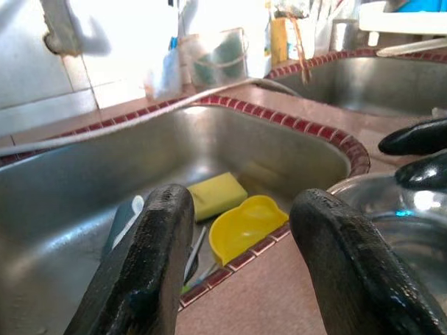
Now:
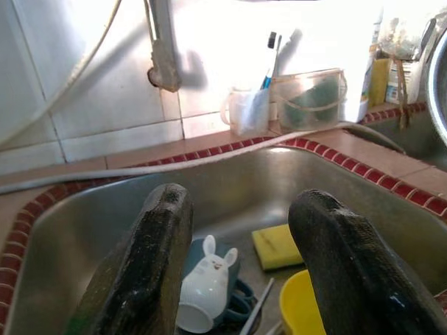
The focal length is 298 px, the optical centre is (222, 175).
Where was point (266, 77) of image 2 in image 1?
[173, 37]
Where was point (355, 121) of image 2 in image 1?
[262, 77]
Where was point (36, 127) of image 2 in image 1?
out of view
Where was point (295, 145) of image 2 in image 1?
[209, 102]
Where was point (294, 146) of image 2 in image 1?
[209, 104]
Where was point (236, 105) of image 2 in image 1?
[147, 69]
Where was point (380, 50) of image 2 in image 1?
[277, 9]
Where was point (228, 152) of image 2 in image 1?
[145, 114]
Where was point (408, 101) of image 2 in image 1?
[306, 57]
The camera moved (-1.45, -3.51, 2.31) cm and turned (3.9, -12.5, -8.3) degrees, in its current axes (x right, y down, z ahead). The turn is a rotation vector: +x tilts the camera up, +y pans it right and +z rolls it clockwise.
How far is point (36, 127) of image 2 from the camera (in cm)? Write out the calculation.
Same point in image 1: out of view, so can't triangulate
Depth ≈ 42.2 cm
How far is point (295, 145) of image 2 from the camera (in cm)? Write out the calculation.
Same point in image 1: (209, 102)
Lens distortion: small
With the camera's turn undone = (209, 102) rotated by (-3.9, 12.5, 8.3) degrees = (283, 126)
Shift in y = 126 - 145 = -19 px
Pixels from centre = 126 - 175 = -49 px
Depth = (focal length × move down - pixels from centre × move ahead) / shift = (298 × (-3.51) - (-49) × 2.31) / (-19) = (-1045.98 - (-113.19)) / (-19) = -932.79 / (-19) = 49.1 cm
